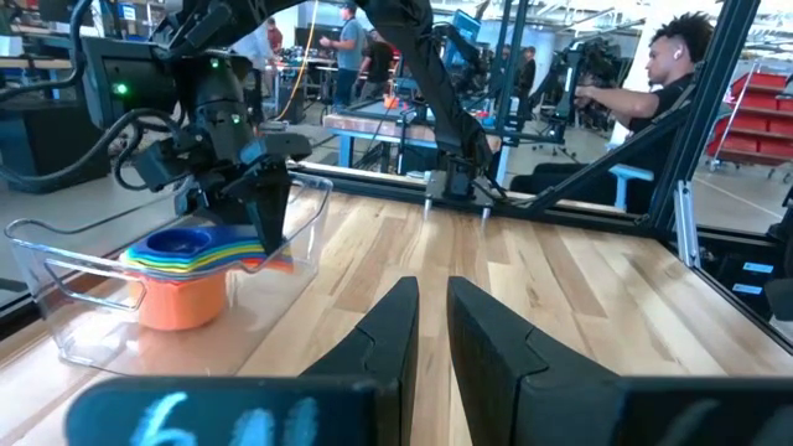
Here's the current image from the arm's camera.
Question: How far would the fingers have to move in a straight line to touch the basket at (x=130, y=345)?
1) 22 cm
2) 34 cm
3) 51 cm
Answer: 2

